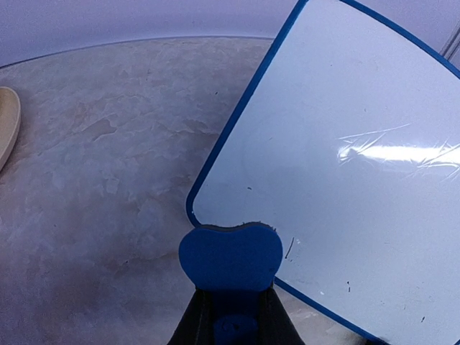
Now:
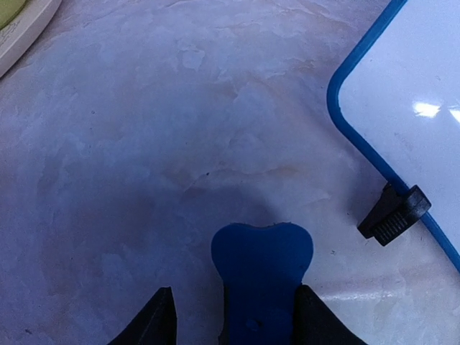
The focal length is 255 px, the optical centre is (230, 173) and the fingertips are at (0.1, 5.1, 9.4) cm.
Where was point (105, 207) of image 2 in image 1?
[71, 285]
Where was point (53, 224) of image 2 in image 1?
[40, 297]
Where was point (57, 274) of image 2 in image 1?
[47, 328]
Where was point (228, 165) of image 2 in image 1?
[138, 255]
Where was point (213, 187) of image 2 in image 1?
[130, 269]
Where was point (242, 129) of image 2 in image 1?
[144, 232]
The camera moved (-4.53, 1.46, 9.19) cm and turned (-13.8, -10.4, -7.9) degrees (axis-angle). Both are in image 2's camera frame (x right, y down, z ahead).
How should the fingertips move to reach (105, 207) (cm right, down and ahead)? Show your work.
Match in image 1: (71, 285)
Lens distortion: too large to triangulate
Depth ≈ 12.2 cm
Right of the camera ≈ -6.6 cm
Down from the camera ≈ 1.8 cm
Offset = (right, down, depth) − fingertips = (-6.6, 1.8, 12.2) − (0.1, 5.1, 9.4) = (-6.7, -3.3, 2.8) cm
Would closing now pinch that exact spot? no
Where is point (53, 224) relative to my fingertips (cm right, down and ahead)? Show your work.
Match in image 1: (40, 297)
Lens distortion: too large to triangulate
Depth ≈ 11.8 cm
Right of the camera ≈ -10.1 cm
Down from the camera ≈ 2.9 cm
Offset = (right, down, depth) − fingertips = (-10.1, 2.9, 11.8) − (0.1, 5.1, 9.4) = (-10.2, -2.2, 2.4) cm
Would closing now pinch that exact spot? no
